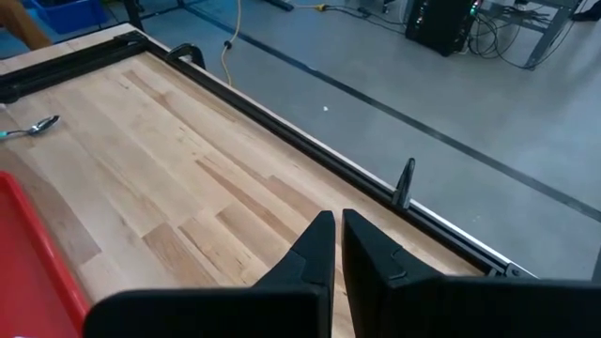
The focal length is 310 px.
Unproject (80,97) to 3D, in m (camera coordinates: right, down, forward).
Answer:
(-0.463, -0.152, 0.620)

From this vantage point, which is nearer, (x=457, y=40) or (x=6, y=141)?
(x=6, y=141)

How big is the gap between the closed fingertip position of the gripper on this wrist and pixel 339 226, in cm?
32.1

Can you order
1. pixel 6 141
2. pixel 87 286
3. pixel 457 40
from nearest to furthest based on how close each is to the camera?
pixel 87 286 → pixel 6 141 → pixel 457 40

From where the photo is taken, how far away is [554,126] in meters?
1.99

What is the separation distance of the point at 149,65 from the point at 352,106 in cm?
152.9

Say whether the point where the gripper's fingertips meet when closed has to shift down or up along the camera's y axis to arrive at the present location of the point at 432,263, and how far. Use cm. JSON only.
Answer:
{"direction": "down", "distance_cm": 10.3}

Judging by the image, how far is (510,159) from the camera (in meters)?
1.78

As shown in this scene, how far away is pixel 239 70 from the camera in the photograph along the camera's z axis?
2.34 metres

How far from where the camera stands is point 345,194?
47.6 cm

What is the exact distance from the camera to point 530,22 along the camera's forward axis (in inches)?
101.16

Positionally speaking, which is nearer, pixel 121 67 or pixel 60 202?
pixel 60 202

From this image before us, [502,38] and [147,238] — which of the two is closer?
[147,238]

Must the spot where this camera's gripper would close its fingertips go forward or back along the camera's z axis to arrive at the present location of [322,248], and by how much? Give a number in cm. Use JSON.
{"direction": "back", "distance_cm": 3.4}

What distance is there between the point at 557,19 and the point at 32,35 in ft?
12.06

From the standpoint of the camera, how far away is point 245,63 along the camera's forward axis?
241.6cm

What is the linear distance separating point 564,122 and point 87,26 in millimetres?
3913

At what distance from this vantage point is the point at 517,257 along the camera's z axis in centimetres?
134.6

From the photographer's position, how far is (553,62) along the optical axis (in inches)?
100.81

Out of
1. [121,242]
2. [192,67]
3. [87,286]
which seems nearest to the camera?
[87,286]

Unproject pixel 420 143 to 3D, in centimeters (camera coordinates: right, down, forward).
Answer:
(68.6, -16.8, 183.7)

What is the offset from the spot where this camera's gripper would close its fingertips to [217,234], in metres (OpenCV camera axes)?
(-0.133, 0.069, 0.313)

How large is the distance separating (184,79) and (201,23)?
8.576 ft

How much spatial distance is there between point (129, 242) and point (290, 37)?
266.3cm

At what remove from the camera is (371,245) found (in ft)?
0.25

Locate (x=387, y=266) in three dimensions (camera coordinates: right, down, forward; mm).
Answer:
(17, 20, 65)

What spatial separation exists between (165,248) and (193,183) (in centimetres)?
11.3
